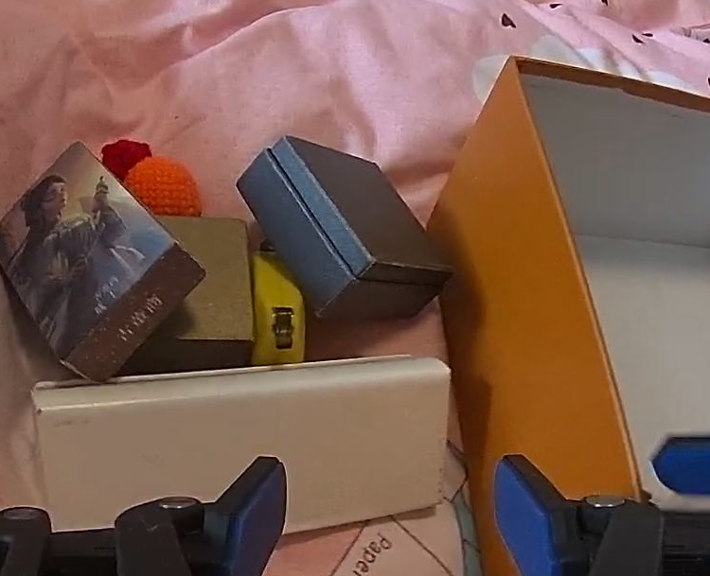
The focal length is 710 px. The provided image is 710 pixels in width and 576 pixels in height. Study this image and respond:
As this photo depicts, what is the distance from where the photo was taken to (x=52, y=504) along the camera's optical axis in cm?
20.9

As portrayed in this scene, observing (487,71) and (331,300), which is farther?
(487,71)

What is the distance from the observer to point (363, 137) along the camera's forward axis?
0.35m

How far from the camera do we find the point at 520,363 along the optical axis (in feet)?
0.83

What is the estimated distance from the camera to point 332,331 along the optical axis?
290mm

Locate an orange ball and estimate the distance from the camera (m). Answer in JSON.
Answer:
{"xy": [167, 184], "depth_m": 0.292}

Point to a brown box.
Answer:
[209,288]

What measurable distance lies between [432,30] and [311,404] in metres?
0.25

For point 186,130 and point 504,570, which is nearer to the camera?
point 504,570

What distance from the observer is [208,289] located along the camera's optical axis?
0.869 ft

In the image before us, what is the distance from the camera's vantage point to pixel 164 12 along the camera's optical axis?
0.36 metres

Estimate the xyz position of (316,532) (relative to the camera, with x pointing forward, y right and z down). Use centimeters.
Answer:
(25.2, -1.5, 9.1)

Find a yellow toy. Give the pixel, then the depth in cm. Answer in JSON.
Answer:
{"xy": [277, 317], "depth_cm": 26.2}

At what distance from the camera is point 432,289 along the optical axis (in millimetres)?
295

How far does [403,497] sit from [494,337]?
73mm

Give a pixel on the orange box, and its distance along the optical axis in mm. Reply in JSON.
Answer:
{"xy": [531, 336], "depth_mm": 248}

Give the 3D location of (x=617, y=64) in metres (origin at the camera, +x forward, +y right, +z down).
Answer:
(0.454, 0.183, -0.158)

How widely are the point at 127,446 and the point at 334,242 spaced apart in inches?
4.20

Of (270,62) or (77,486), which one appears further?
(270,62)

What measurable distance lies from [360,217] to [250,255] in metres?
0.05

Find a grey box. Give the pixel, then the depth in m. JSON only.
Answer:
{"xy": [342, 232], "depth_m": 0.262}

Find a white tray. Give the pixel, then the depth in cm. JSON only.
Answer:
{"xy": [238, 430], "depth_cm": 22.8}

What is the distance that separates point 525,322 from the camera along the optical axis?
252mm
